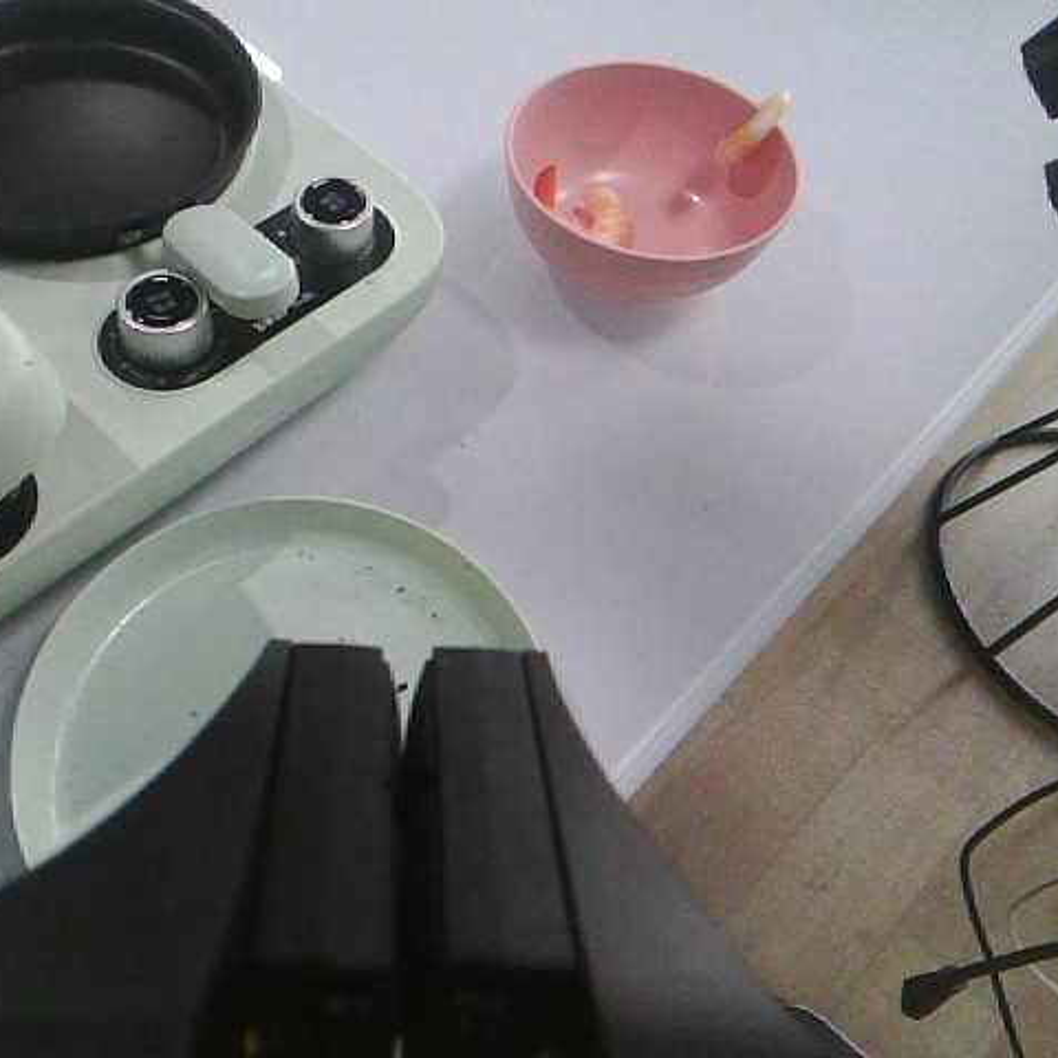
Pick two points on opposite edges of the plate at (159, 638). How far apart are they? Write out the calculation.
Physical size ≈ 17.0 cm
Edge pixels: (13, 729), (460, 551)
Size in pixels = √((460 - 13)² + (729 - 551)²) = 481 px
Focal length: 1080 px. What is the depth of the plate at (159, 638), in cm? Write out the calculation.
Depth = focal length × physical size / size in pixels = 1080 × 17.0 / 481 = 38.2 cm
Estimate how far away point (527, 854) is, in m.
0.080
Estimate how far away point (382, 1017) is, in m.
0.071
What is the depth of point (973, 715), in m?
1.249
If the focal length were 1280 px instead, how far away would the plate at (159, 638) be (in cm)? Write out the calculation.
Depth = focal length × physical size / size in pixels = 1280 × 17.0 / 481 = 45.2 cm
